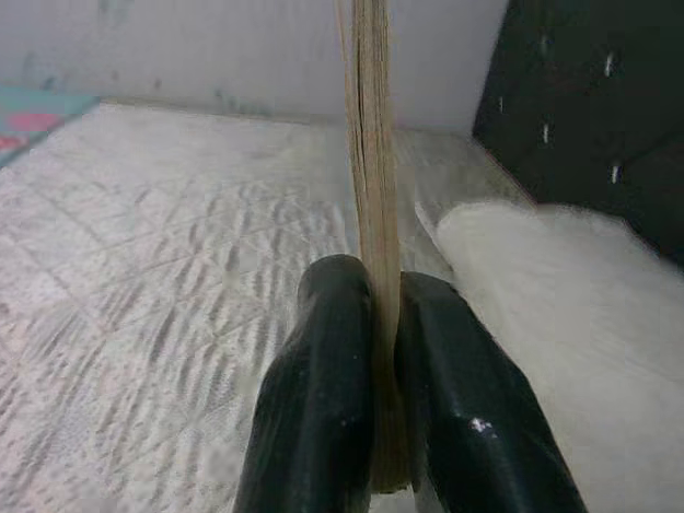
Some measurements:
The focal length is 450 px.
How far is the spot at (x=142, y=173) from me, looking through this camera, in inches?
Looks like 39.6in.
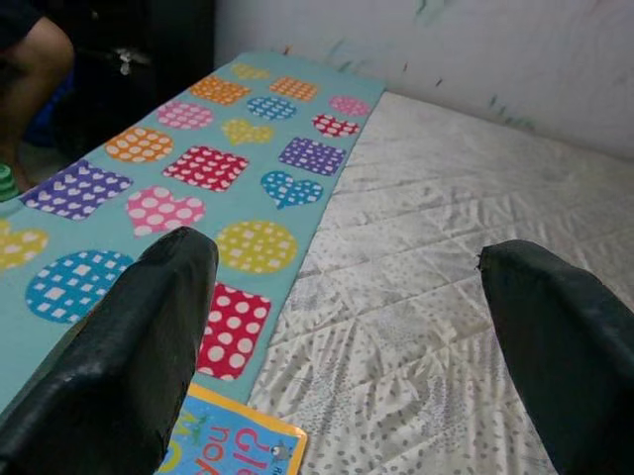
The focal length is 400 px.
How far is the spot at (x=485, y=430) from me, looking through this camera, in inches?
Looks like 19.3in.
